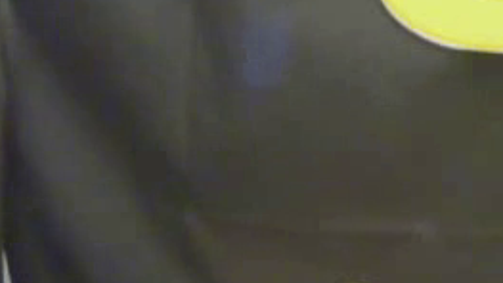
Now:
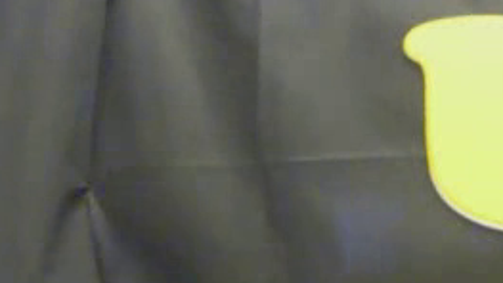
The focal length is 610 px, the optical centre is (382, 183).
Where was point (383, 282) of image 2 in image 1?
[311, 96]
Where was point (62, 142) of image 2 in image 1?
out of view
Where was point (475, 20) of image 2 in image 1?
out of view
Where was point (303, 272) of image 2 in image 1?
[225, 70]
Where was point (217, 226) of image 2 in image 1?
[137, 30]
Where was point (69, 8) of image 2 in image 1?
out of view
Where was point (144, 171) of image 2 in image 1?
out of view
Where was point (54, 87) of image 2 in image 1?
out of view
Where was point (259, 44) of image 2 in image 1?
out of view
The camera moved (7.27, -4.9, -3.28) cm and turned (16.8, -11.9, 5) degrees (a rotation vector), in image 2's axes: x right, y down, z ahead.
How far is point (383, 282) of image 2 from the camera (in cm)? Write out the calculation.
In image 1: (311, 96)
Lens distortion: too large to triangulate
Depth by eye ≈ 85.4 cm
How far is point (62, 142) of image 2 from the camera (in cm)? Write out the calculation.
In image 1: out of view, so can't triangulate
Depth by eye ≈ 88.0 cm
